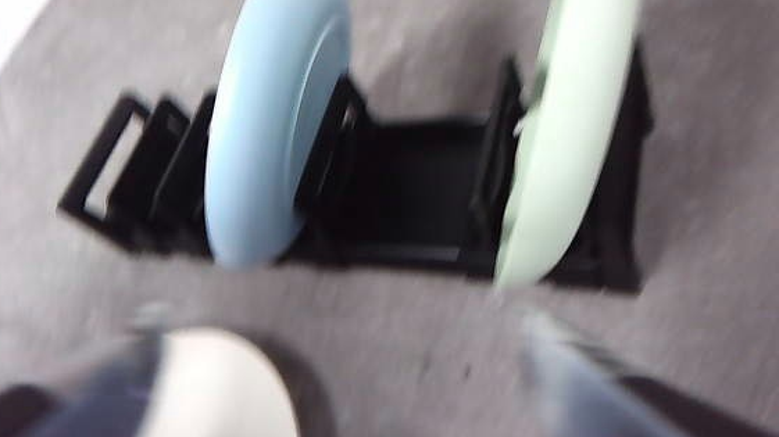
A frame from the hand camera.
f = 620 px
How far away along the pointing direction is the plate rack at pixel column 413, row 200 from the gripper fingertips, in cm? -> 27.7
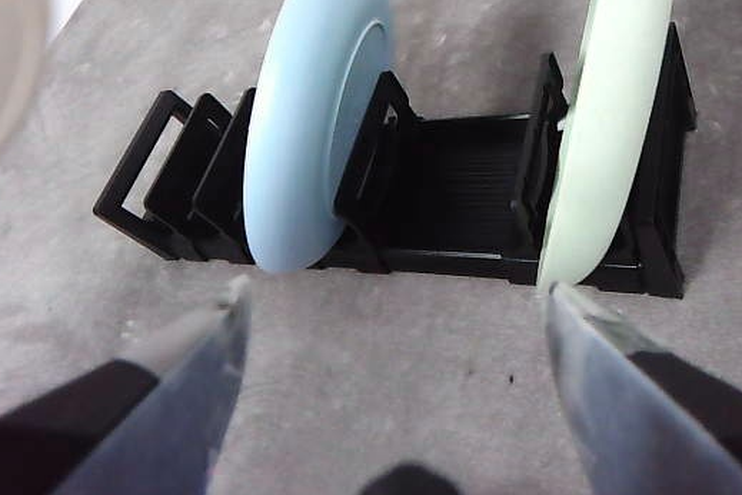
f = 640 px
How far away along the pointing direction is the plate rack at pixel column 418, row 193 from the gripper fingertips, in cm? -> 29.3
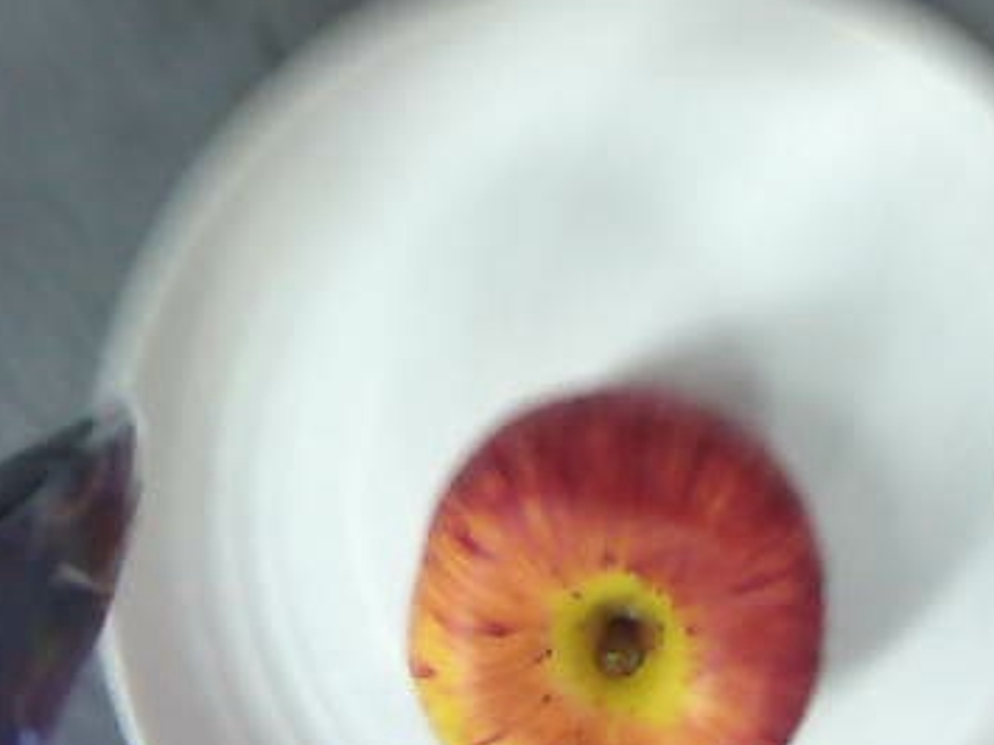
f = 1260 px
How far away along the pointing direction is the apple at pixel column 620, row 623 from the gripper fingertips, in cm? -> 3.6
